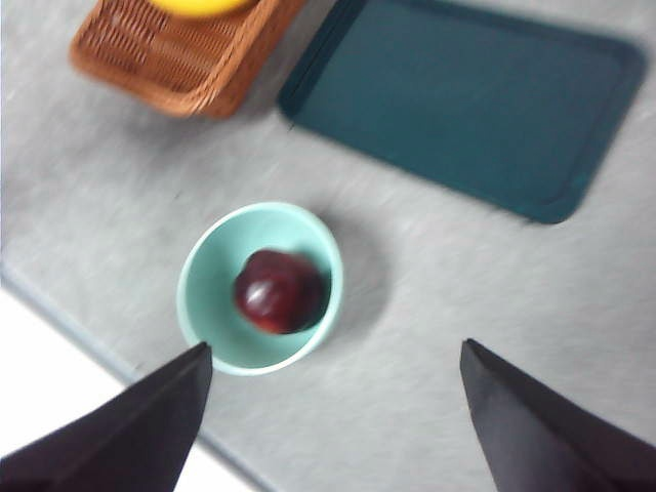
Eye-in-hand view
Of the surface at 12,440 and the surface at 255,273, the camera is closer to the surface at 255,273.
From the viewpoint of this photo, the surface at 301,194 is 15 inches away.
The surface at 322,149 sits 16 inches from the camera.
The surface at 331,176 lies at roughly 15 inches from the camera.
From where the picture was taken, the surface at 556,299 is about 12 inches away.
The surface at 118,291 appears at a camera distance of 16 inches.
